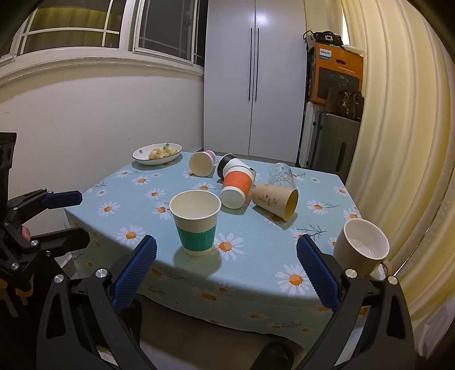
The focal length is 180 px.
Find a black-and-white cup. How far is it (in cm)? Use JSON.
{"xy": [230, 164], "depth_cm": 45.9}
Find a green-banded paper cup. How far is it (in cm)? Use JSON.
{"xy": [195, 221], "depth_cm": 22.2}
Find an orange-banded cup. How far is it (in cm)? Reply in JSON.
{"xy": [236, 186], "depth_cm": 36.9}
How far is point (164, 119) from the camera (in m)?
1.168
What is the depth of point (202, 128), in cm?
181.4
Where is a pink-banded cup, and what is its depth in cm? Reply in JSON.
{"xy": [202, 162], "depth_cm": 51.0}
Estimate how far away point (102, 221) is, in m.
0.324
